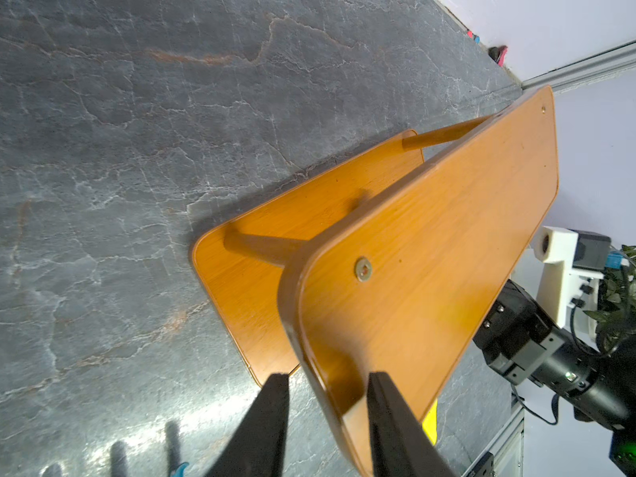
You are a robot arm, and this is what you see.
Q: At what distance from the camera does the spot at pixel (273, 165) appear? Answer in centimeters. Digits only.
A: 22.8
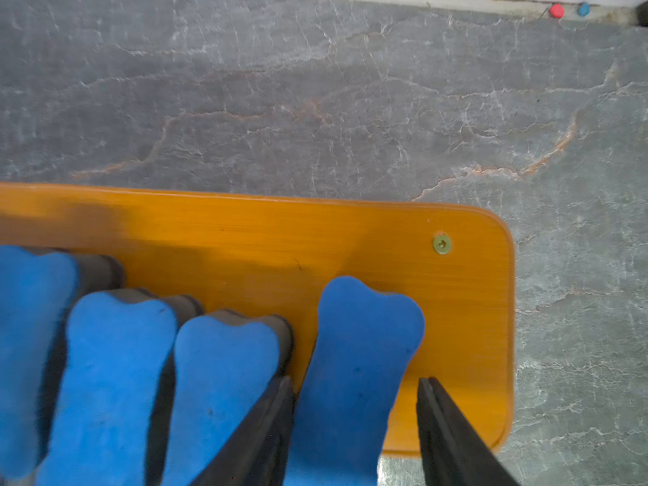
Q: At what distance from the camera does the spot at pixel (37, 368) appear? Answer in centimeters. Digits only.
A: 10.6
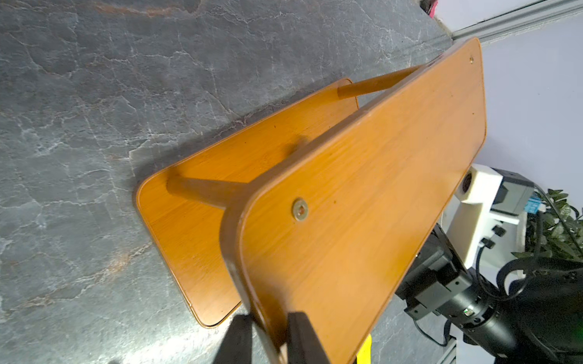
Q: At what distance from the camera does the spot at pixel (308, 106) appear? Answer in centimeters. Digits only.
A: 29.6
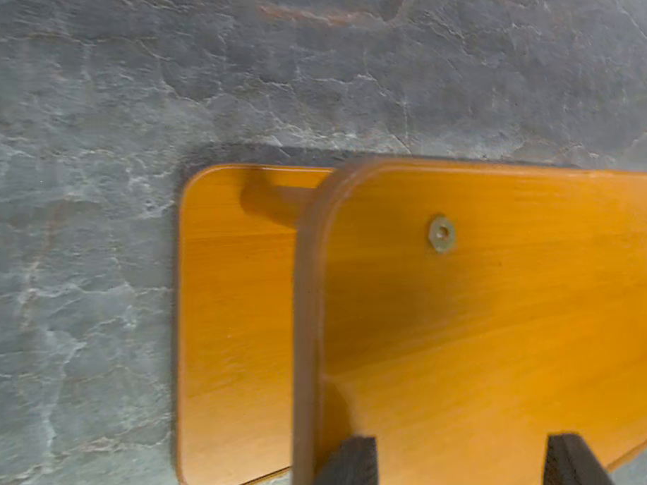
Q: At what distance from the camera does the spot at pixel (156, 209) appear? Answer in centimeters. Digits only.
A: 22.2
